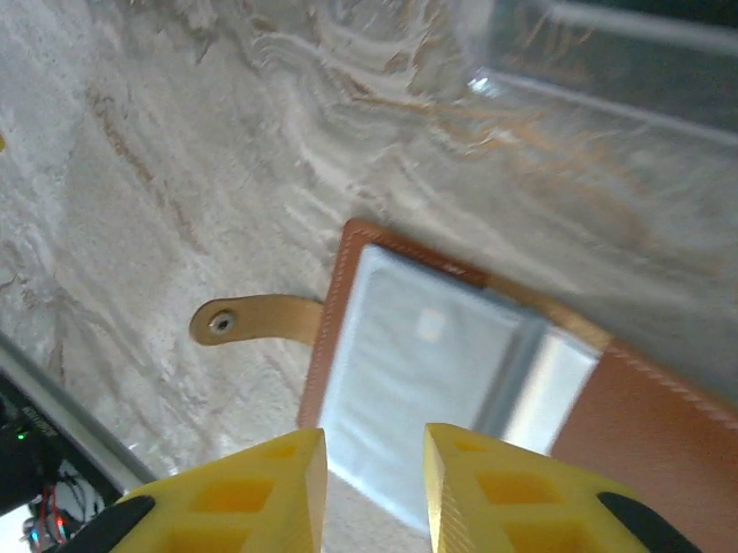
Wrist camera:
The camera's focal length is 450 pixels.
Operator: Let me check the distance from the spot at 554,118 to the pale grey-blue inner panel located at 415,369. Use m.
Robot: 0.092
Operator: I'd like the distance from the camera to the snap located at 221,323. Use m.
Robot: 0.175
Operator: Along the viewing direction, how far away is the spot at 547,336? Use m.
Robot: 0.137
